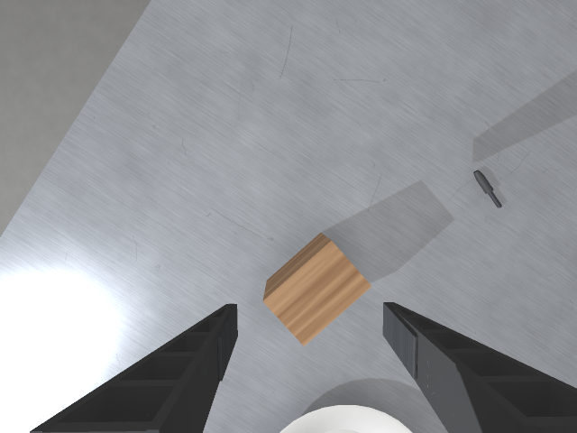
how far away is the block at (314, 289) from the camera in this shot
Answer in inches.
8.5
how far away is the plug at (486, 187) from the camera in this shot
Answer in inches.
10.6
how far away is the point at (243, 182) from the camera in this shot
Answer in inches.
10.6
